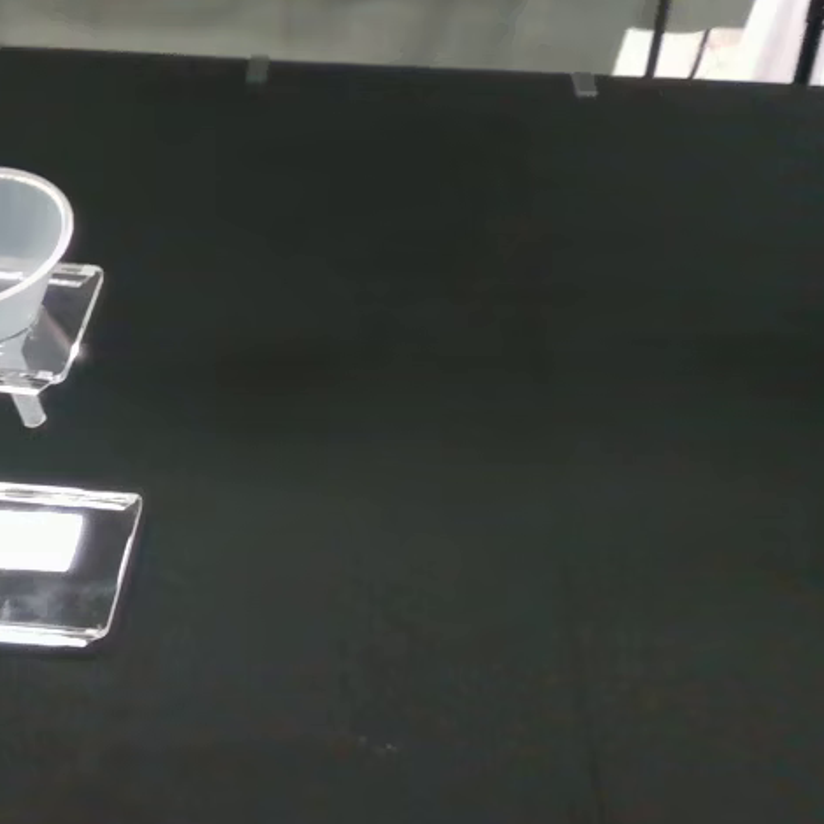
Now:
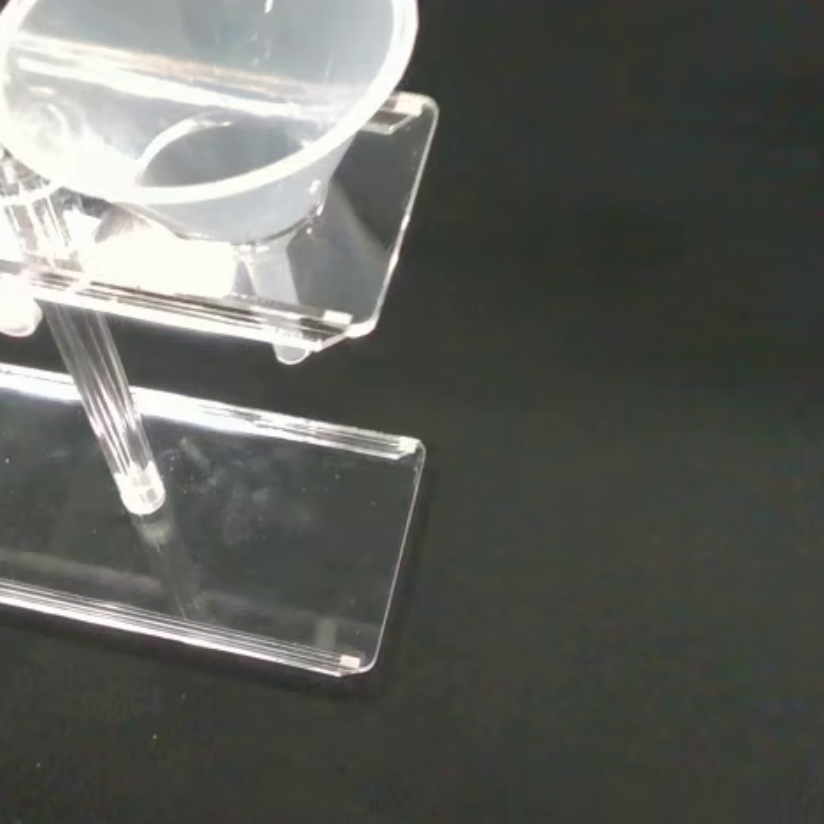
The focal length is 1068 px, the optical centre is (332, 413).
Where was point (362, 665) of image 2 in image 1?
[99, 633]
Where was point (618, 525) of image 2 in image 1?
[268, 535]
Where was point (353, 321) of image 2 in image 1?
[53, 375]
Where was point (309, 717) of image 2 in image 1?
[62, 671]
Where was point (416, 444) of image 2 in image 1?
[136, 497]
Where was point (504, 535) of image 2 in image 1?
[195, 549]
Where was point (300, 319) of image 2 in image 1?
[25, 376]
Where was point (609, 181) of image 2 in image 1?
[268, 327]
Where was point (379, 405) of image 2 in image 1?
[111, 477]
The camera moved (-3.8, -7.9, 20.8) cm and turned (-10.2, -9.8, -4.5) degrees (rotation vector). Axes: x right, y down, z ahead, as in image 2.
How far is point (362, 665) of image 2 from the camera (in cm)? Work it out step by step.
Match in image 1: (99, 633)
Lens distortion: small
With the camera's turn undone = (99, 633) rotated by (10.2, 9.8, 4.5) degrees = (280, 426)
Disparity in y = 426 - 665 = -239 px
Pixels from centre = 426 - 413 = 13 px
Depth = (focal length * move down - pixels from centre * move ahead) / disparity = (1068 * (-7.9) - 13 * 20.8) / (-239) = (-8437.2 - 270.4) / (-239) = -8707.6 / (-239) = 36.4 cm
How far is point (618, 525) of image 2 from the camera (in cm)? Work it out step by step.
Match in image 1: (268, 535)
Lens distortion: small
With the camera's turn undone = (268, 535) rotated by (10.2, 9.8, 4.5) degrees = (450, 346)
Disparity in y = 346 - 525 = -179 px
Pixels from centre = 346 - 413 = -67 px
Depth = (focal length * move down - pixels from centre * move ahead) / disparity = (1068 * (-7.9) - (-67) * 20.8) / (-179) = (-8437.2 - (-1393.6)) / (-179) = -7043.6 / (-179) = 39.3 cm
